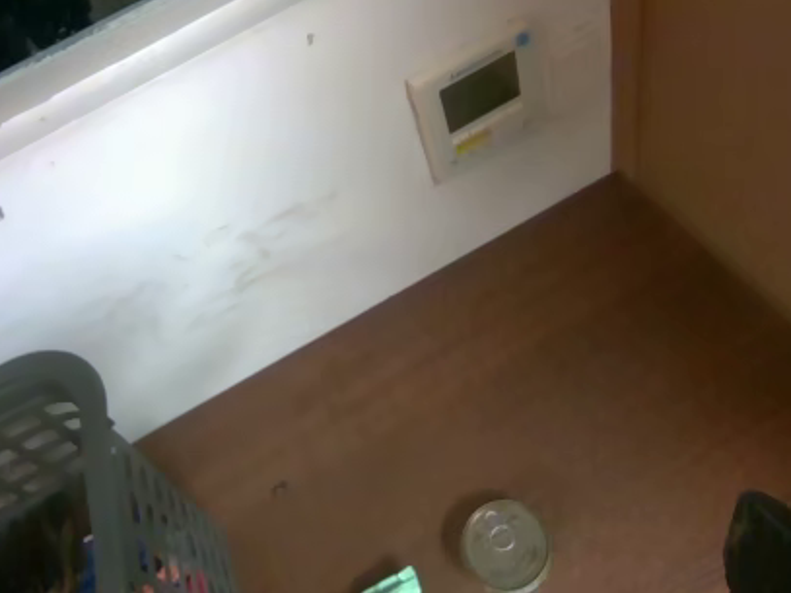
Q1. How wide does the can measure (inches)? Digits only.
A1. 3.0

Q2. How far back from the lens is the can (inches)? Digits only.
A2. 21.1

